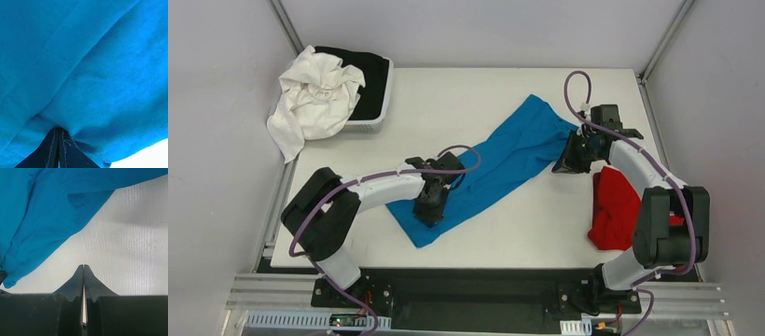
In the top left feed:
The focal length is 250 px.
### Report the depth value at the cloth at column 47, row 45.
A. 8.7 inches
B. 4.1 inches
B. 4.1 inches

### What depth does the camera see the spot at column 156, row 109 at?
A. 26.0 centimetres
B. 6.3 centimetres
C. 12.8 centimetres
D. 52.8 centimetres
C. 12.8 centimetres

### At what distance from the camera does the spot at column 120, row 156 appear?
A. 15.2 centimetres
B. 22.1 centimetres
A. 15.2 centimetres

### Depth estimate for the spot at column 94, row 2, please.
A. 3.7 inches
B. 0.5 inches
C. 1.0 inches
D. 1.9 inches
A. 3.7 inches

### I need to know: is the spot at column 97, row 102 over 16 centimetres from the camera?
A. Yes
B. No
B. No

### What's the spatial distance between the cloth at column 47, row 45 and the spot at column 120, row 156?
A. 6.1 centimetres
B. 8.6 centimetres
B. 8.6 centimetres

